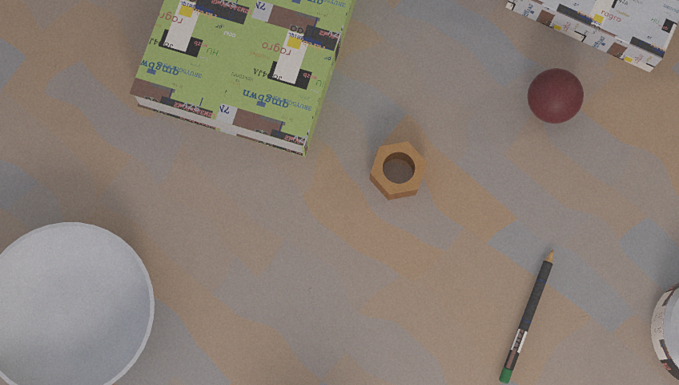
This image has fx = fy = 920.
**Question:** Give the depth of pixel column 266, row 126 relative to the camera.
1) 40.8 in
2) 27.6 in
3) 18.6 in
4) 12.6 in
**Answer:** 2) 27.6 in

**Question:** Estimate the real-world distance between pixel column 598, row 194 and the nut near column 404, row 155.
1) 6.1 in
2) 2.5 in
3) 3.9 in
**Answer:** 1) 6.1 in

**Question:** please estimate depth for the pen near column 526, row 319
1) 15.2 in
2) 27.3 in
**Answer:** 2) 27.3 in

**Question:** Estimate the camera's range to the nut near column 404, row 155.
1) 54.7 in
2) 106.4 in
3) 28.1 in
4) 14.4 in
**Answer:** 3) 28.1 in

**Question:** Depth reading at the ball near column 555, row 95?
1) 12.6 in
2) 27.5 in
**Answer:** 2) 27.5 in

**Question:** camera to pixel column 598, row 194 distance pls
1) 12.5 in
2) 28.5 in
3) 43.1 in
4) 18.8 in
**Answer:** 2) 28.5 in

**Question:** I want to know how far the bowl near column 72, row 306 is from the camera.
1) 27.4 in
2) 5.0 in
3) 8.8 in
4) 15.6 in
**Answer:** 1) 27.4 in

